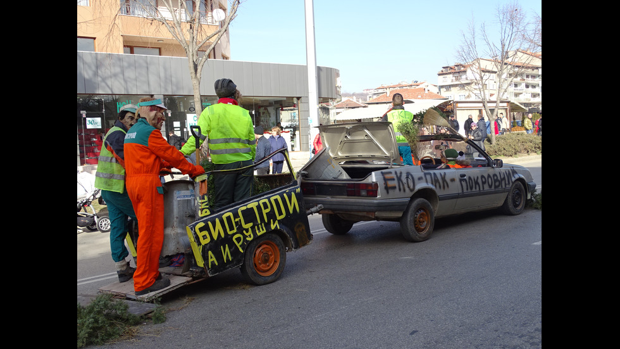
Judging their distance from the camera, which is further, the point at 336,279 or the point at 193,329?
the point at 336,279

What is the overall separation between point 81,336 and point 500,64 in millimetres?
28232

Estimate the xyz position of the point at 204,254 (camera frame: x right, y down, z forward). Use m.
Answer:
(-1.02, 0.77, 5.02)

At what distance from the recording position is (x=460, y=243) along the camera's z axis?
7234 millimetres

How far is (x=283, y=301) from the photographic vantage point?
5047mm

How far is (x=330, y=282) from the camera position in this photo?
5.63 meters

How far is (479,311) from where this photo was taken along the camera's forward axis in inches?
177

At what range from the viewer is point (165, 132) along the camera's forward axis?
22.4 meters

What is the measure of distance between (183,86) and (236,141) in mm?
17449

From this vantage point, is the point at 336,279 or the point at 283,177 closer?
the point at 336,279

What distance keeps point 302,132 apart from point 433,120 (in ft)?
58.7

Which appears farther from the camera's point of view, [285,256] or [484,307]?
[285,256]

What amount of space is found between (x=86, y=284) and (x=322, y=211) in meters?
3.11

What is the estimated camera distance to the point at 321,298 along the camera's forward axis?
508 cm

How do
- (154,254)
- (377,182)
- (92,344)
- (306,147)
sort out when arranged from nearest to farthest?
1. (92,344)
2. (154,254)
3. (377,182)
4. (306,147)

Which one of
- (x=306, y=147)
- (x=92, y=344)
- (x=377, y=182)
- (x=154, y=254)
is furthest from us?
(x=306, y=147)

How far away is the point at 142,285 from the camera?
4898 mm

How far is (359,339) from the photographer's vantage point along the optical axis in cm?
399

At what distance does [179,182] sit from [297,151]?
2183 centimetres

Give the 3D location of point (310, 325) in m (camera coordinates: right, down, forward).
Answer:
(0.01, 1.27, 4.34)

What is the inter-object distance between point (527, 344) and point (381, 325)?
1.11 m

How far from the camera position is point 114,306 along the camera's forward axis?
4398 millimetres

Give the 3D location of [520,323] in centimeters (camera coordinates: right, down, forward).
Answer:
(171, 121, 420)
